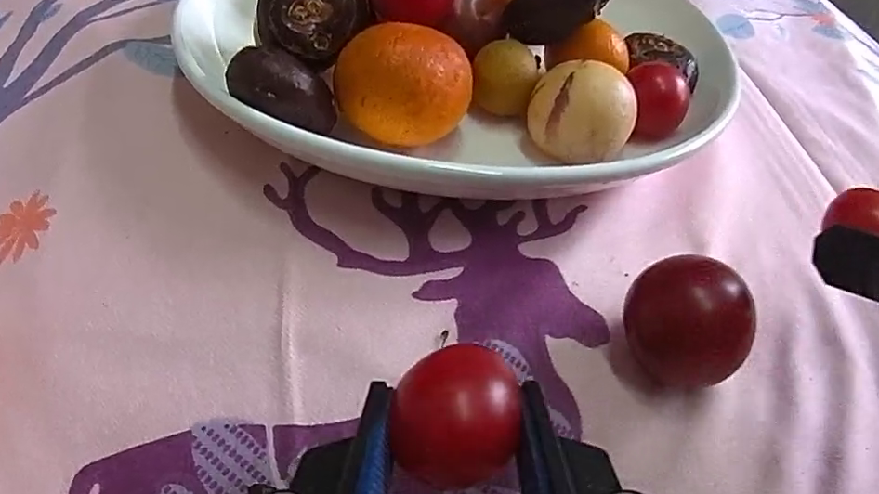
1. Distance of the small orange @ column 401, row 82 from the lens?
The depth is 7 in.
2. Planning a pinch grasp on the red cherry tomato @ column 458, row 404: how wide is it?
I'd say 1 in.
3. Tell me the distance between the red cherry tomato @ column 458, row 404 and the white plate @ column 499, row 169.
About 3 in.
